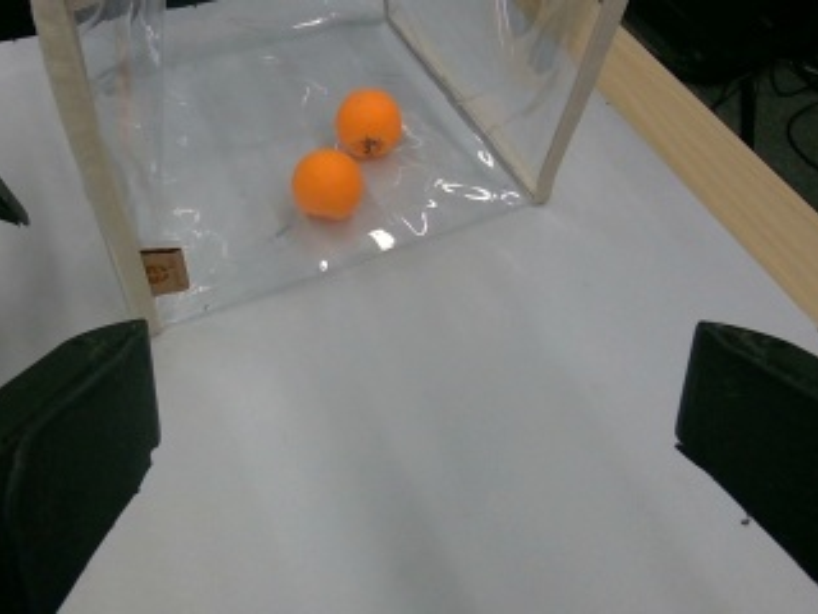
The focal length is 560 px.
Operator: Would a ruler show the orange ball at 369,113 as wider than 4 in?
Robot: No.
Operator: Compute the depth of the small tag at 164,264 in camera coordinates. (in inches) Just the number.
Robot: 9.8
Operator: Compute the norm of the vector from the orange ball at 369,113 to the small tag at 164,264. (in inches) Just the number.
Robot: 6.1
